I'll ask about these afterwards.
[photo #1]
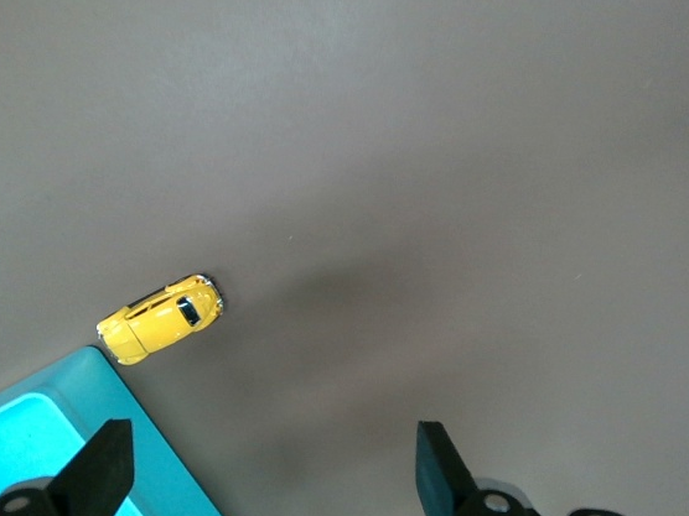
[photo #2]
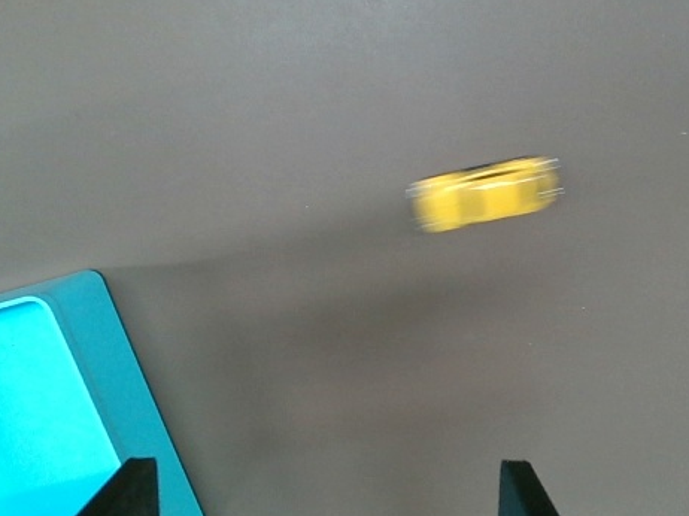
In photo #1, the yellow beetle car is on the left.
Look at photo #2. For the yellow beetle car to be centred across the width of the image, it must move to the left.
